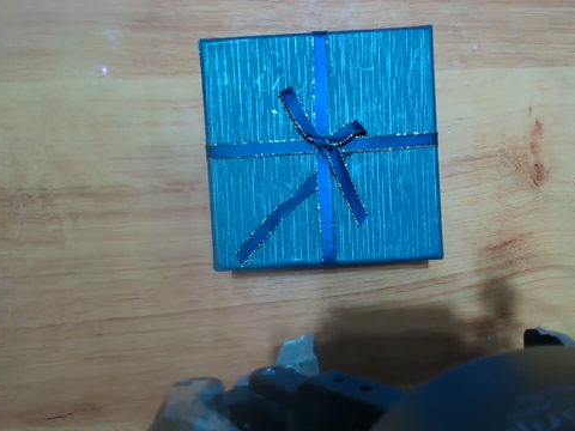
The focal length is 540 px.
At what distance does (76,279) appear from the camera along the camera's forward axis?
1.444 feet

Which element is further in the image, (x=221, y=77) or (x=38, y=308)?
(x=38, y=308)

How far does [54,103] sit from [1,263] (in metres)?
0.13

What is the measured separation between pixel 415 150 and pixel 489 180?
0.343 ft

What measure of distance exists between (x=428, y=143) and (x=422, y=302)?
0.14 meters

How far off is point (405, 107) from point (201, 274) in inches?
8.07

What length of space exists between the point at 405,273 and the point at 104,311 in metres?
0.24

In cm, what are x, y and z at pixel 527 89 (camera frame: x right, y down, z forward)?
(18.7, -9.8, 41.4)

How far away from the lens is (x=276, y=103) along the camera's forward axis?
1.158 feet

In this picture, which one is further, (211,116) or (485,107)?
(485,107)

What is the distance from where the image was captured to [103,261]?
1.439ft

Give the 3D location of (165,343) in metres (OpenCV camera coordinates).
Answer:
(-0.096, 0.101, 0.437)

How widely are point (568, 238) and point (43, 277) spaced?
414 mm

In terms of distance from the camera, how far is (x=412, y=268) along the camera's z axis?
1.391 feet

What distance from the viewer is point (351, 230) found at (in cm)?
35.2

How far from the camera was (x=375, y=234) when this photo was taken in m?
0.35

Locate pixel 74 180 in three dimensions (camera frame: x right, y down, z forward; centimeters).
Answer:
(-16.6, -2.8, 43.9)

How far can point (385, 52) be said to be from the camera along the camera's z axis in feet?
1.14

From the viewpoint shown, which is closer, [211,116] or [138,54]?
[211,116]

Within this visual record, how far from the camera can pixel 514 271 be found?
0.42 m

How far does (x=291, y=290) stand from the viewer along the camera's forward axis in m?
0.43
